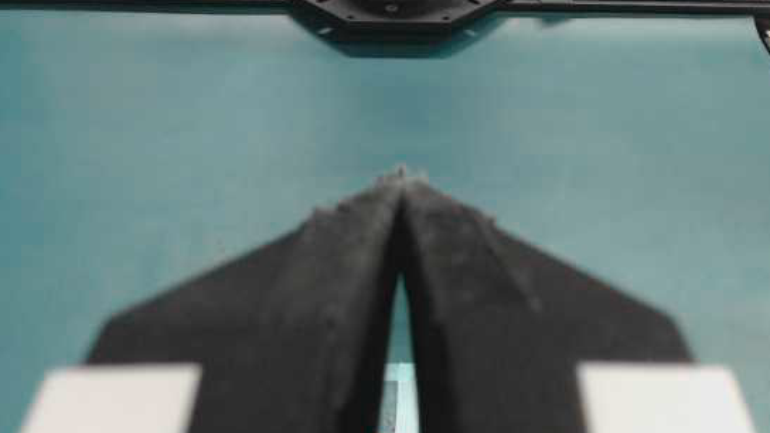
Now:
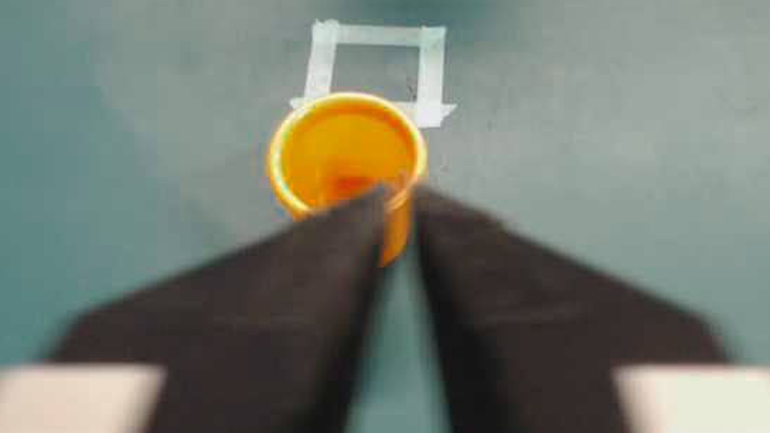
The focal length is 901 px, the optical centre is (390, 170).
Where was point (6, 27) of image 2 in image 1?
[8, 362]
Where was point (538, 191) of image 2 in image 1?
out of view
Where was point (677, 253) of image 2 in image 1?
out of view
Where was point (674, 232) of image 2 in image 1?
out of view
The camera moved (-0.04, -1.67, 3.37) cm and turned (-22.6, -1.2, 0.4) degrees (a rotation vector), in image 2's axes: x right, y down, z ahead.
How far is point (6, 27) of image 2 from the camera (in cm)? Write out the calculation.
Same point in image 1: (8, 362)
Lens distortion: small
Without the rotation = (8, 362) rotated by (22.6, 1.2, -0.4) degrees = (32, 4)
Shift in x = 32 - 6 = 26 px
Pixels from centre = 32 - 390 = -358 px
Depth = (focal length * move right - pixels from centre * move ahead) / shift = (901 * (-0.04) - (-358) * 3.37) / 26 = (-36.04 - (-1206.46)) / 26 = 1170.42 / 26 = 45.0 cm
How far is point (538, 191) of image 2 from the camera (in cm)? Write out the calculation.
Same point in image 1: out of view, so can't triangulate
Depth ≈ 38.6 cm
